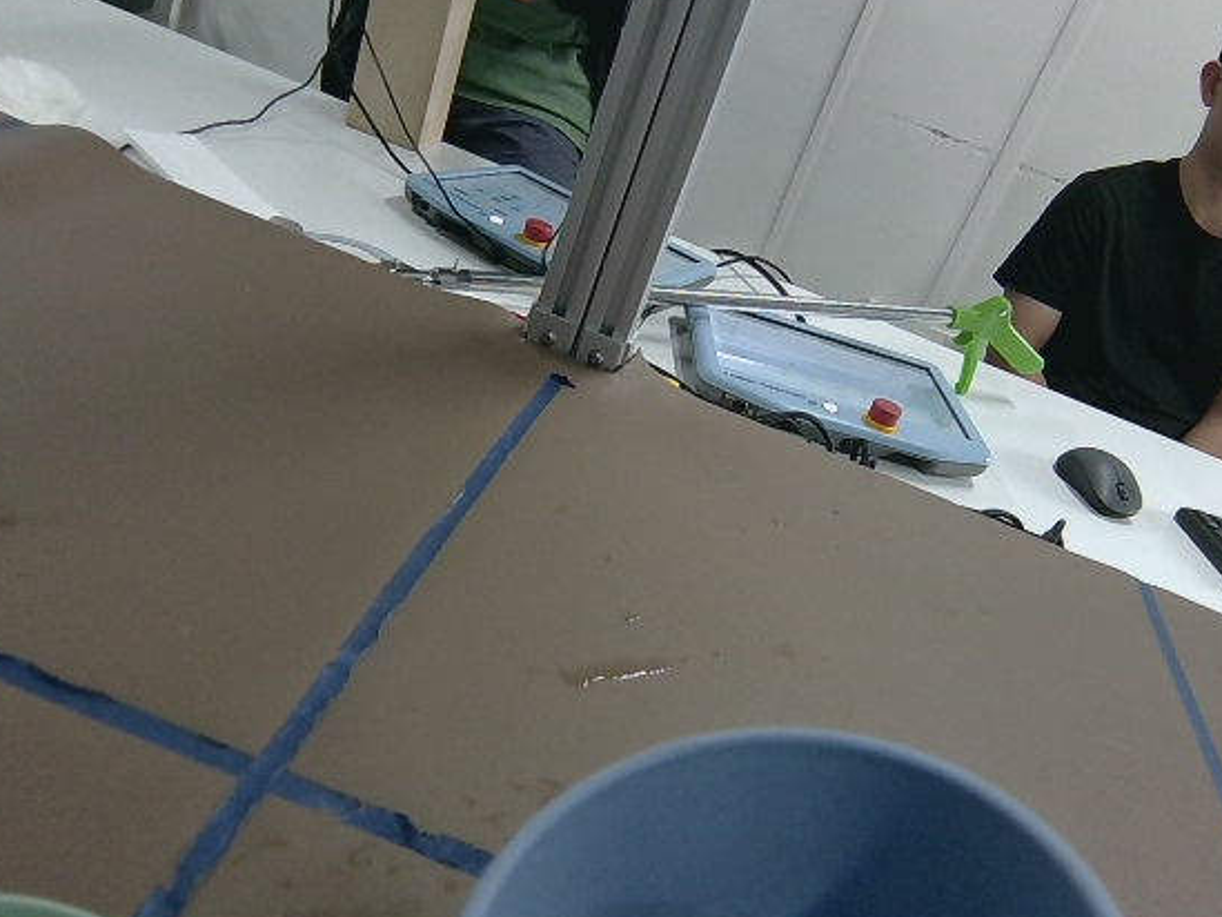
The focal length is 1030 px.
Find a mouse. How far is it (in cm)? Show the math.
Position in the image: (1102, 479)
Opposite edges: (1072, 449), (1135, 512)
Apparent size = sqrt((1135 - 1072)^2 + (512 - 449)^2) = 89 px
Physical size ≈ 9.0 cm
Depth = focal length * physical size / apparent size = 1030 * 9.0 / 89 = 104.2 cm
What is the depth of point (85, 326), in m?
0.49
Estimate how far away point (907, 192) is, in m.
2.45
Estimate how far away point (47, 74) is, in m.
0.95
